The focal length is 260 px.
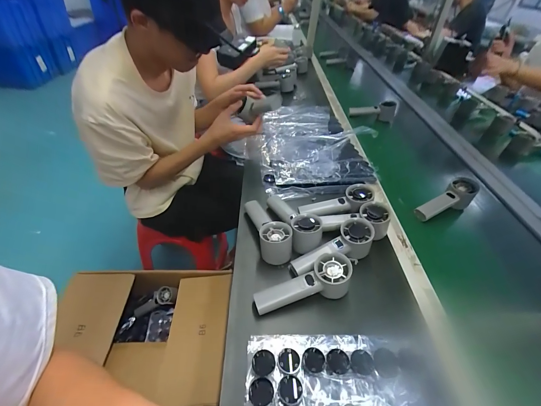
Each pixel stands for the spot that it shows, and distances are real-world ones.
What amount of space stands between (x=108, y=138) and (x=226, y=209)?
1.321 ft

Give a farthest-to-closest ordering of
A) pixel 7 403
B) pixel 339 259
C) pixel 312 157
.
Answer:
pixel 312 157, pixel 339 259, pixel 7 403

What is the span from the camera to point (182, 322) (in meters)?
0.816

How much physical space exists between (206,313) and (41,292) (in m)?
0.575

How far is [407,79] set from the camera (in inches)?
72.83

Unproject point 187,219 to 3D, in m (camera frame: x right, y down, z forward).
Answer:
(-0.281, 0.055, 0.894)

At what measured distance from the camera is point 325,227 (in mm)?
522

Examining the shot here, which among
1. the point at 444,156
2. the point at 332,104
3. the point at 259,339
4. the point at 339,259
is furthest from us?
the point at 444,156

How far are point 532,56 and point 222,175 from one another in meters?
1.879

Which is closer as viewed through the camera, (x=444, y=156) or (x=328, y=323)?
(x=328, y=323)

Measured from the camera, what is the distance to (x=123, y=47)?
1.895ft

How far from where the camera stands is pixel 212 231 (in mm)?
951

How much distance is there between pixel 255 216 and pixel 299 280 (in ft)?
0.634

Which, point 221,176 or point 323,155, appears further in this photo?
point 221,176

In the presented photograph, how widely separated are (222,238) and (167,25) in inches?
40.38

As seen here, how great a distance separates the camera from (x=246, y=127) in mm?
641

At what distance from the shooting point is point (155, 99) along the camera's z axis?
63.0cm

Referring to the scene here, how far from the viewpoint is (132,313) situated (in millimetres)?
916

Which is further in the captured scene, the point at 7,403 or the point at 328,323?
the point at 328,323

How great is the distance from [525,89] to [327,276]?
1.710 metres

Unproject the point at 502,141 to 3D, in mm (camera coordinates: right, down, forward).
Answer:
(883, -233, 1003)

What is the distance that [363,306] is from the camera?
1.574 feet

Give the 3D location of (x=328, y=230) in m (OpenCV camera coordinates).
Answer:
(0.115, 0.054, 0.520)
